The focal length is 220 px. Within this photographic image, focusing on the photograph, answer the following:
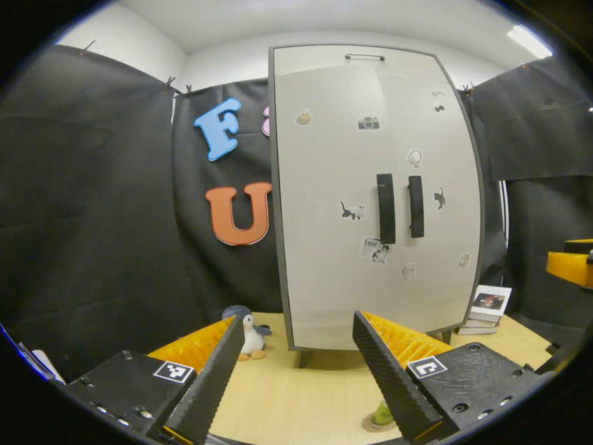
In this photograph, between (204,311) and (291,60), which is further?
(204,311)

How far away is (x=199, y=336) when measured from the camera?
0.332ft

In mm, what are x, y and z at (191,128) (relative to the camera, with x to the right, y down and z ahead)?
(-529, -537, 921)

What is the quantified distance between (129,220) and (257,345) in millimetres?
699

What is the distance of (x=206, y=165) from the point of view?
956 millimetres

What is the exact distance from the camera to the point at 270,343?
0.701 m

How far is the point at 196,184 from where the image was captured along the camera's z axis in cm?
95.6

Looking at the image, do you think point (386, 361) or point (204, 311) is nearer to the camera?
point (386, 361)

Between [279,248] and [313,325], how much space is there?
0.218 m

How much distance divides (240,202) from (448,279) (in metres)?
0.869

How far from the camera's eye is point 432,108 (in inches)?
14.28

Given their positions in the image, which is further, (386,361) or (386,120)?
(386,120)

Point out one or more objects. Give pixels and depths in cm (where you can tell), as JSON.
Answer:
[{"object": "grey cabinet", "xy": [372, 196], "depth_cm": 39.6}, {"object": "greenish bottle", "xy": [384, 413]}, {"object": "toy penguin", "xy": [252, 336], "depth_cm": 63.4}]

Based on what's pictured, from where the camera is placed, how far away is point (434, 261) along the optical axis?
39.5 cm

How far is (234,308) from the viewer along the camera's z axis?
2.082 feet

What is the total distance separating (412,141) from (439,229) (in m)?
0.211

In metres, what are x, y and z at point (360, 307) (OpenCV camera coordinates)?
(0.137, 0.206, 0.424)

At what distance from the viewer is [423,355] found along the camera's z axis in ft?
0.242
